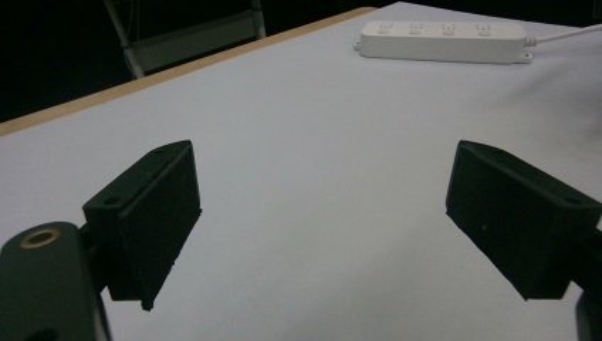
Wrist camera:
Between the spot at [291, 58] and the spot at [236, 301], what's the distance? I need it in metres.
0.385 metres

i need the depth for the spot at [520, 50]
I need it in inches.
15.0 inches

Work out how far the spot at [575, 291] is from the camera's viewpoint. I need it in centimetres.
16.9 centimetres

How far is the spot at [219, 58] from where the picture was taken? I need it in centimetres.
52.0 centimetres

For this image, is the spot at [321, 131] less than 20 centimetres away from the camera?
Nope

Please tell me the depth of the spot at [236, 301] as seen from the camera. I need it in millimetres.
184 millimetres

